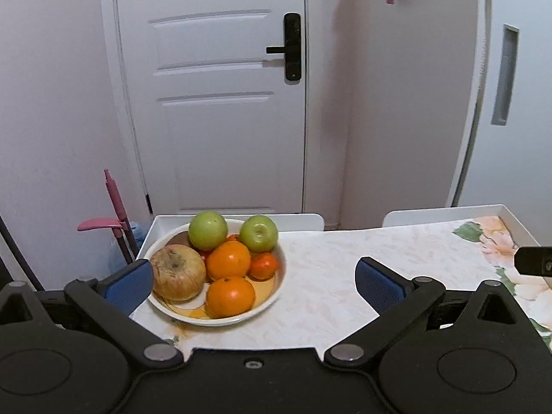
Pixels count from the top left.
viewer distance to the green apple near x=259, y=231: 42cm.
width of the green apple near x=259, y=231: 5cm.
